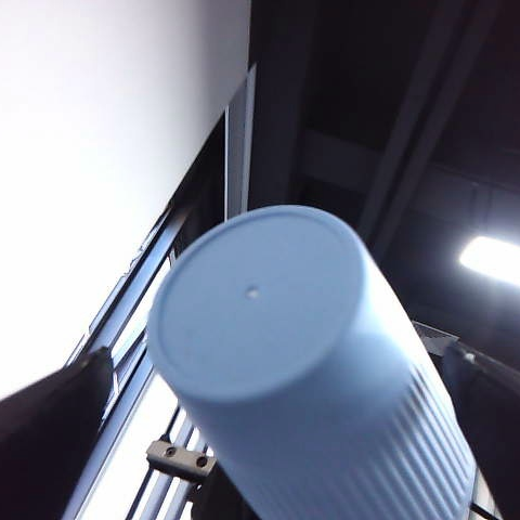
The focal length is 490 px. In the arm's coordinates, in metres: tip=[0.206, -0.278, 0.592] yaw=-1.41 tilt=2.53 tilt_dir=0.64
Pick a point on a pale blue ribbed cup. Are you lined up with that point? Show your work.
Pale blue ribbed cup: at (282, 325)
Going straight down, the gripper lands at: (240, 472)
Offset right in the image ≈ 0.003 m
Offset up in the image ≈ -0.033 m (measured in the arm's xy plane; from this camera angle, the point appears above the landing spot)
Image right, in the arm's axes = (cos(yaw), sin(yaw)) = (cos(-1.41), sin(-1.41)) = (0.160, -0.987)
Image up, in the arm's axes = (-sin(yaw), cos(yaw)) = (0.987, 0.160)
Move = offset right × image right + offset up × image up = 0.003 × (0.160, -0.987) + (-0.033) × (0.987, 0.160) = (-0.032, -0.008) m
Target = tip + move = (0.206, -0.278) + (-0.032, -0.008) = (0.174, -0.286) m
Length of the move = √((-0.032)² + (-0.008)²) = 0.033 m
Lined up (within 0.02 m)? 0.033 ≥ 0.02, so no
